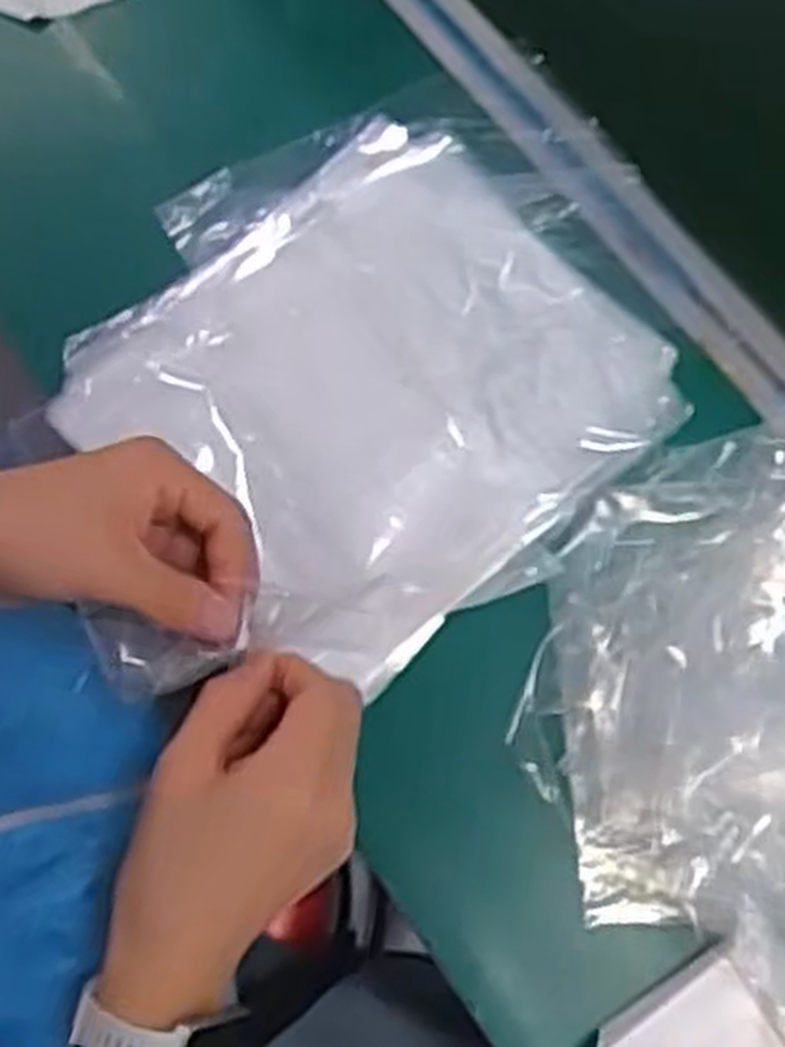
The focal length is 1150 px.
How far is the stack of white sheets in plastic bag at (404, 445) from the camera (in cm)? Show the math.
Edges: (241, 642), (625, 310)
True size: about 26.8 cm
Size in the image = sqrt((625 - 241)^2 + (642 - 310)^2) = 508 px
Depth = focal length * true size / size in the image = 1150 * 26.8 / 508 = 60.7 cm
